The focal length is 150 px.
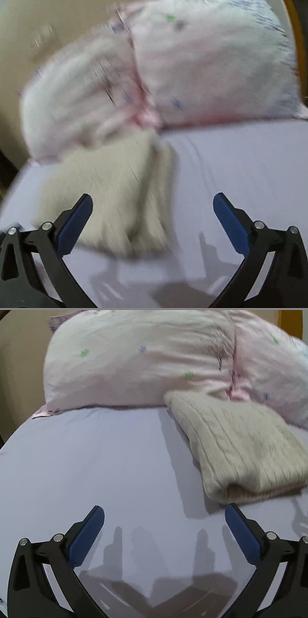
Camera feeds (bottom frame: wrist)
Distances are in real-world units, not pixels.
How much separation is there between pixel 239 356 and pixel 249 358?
29 mm

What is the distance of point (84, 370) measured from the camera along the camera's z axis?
24.5cm

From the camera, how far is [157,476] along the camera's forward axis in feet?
0.546

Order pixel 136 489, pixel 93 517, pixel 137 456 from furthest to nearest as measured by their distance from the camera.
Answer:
1. pixel 137 456
2. pixel 136 489
3. pixel 93 517

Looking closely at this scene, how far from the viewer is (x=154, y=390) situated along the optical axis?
28.1 centimetres

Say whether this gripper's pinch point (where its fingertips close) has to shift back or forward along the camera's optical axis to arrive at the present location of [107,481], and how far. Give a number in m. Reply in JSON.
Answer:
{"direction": "forward", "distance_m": 0.030}

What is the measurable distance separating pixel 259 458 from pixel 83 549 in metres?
0.179

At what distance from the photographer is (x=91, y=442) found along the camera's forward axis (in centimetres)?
21.1

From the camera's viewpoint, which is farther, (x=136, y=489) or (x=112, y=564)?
(x=136, y=489)

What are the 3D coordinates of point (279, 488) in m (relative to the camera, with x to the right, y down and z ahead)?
(0.150, 0.030, 0.126)

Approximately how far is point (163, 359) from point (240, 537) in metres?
0.323

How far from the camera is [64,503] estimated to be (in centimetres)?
13.8

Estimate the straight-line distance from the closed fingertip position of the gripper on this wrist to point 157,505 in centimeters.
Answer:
1.4

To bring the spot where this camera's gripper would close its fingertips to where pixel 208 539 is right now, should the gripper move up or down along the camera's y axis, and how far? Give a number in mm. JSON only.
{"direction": "down", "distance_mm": 34}

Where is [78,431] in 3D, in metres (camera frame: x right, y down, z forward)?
(-0.138, -0.059, 0.236)

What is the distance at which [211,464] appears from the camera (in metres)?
0.116

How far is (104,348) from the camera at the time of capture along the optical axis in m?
0.230

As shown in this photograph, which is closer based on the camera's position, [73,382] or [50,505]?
[50,505]

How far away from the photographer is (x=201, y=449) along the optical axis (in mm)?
130

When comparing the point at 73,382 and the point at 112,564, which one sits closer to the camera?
the point at 112,564

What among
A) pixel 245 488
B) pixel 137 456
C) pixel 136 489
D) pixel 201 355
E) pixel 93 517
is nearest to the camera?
pixel 93 517

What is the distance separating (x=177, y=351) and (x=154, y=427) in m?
0.192

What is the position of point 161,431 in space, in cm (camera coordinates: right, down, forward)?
(1.2, -5.2, 22.8)

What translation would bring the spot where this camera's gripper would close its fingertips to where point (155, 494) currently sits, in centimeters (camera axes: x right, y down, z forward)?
(-0.9, -0.2, 1.9)

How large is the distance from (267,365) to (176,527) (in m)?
0.452

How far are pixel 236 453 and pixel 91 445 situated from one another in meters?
0.192

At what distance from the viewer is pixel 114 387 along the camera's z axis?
0.890ft
